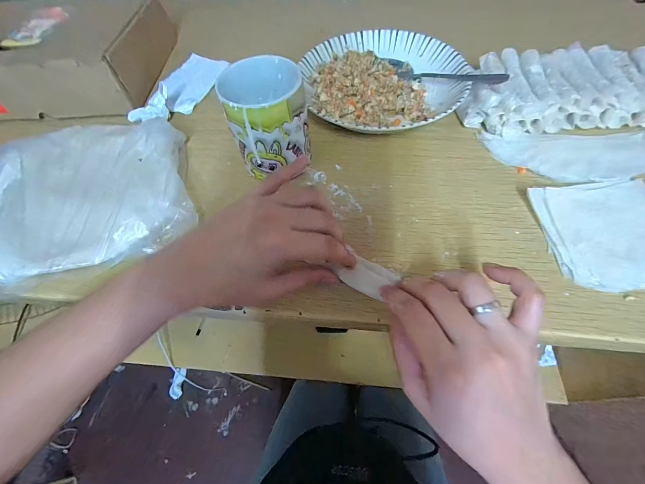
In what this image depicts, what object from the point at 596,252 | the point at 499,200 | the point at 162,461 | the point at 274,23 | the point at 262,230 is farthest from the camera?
the point at 162,461

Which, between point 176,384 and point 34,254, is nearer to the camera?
point 34,254

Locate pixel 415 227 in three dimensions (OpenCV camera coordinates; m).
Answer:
(0.091, -0.014, 0.285)

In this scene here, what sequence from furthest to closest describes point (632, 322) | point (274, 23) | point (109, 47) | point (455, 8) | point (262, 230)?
1. point (274, 23)
2. point (455, 8)
3. point (109, 47)
4. point (632, 322)
5. point (262, 230)

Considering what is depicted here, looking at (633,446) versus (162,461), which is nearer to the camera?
(633,446)

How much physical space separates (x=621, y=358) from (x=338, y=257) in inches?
22.72

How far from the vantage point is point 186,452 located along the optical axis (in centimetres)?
105.2

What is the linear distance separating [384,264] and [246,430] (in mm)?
1117

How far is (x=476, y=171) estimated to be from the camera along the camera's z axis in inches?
12.41

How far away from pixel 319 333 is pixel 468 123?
539 mm

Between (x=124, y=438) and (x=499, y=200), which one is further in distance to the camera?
(x=124, y=438)

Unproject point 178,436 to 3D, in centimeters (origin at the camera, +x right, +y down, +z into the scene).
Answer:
(-53.7, 72.6, 108.0)

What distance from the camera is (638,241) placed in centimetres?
25.6

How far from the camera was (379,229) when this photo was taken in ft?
0.944

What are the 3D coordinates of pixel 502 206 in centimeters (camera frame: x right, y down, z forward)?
(18.1, -3.5, 29.1)

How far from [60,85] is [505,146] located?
57.4cm

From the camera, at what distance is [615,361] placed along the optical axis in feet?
1.620

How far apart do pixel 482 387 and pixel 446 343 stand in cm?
2.8

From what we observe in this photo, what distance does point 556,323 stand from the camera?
0.754ft

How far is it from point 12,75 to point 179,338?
1.888 feet

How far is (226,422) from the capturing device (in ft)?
3.579

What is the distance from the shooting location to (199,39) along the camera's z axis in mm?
627

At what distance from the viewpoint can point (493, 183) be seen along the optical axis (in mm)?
306
